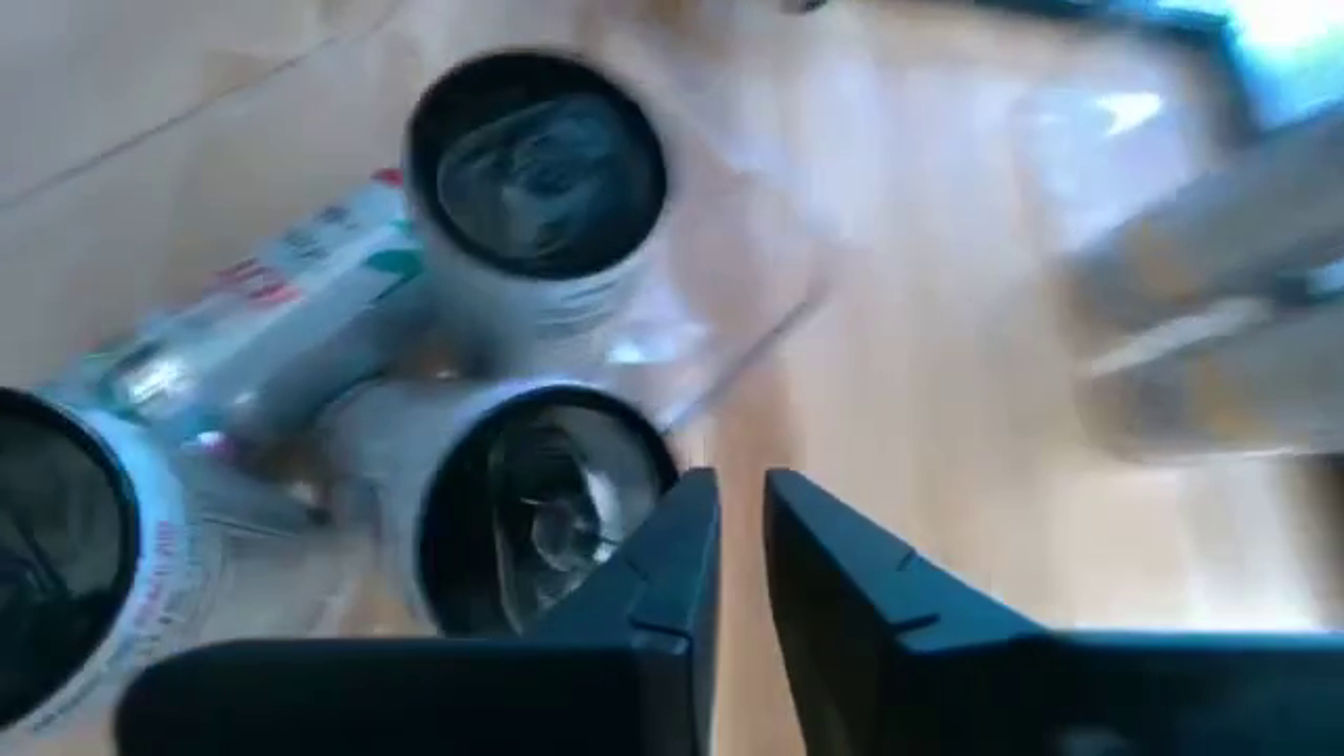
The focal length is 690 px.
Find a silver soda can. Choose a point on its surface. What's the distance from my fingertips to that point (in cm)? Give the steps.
Where the fingertips would meet: pixel (750, 493), depth ≈ 10.9 cm
Silver soda can: pixel (1248, 227), depth ≈ 30.3 cm
Ahead = object depth - fingertip depth = 30.3 - 10.9 = 19.4 cm
Right of the fingertips ≈ 24.2 cm
Down from the fingertips ≈ -8.5 cm
Straight-line distance = √(ahead² + right² + down²) = √(19.4² + 24.2² + (-8.5)²) = 32.2 cm
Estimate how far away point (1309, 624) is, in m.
0.358
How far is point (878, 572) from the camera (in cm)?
7.0
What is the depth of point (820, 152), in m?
0.365
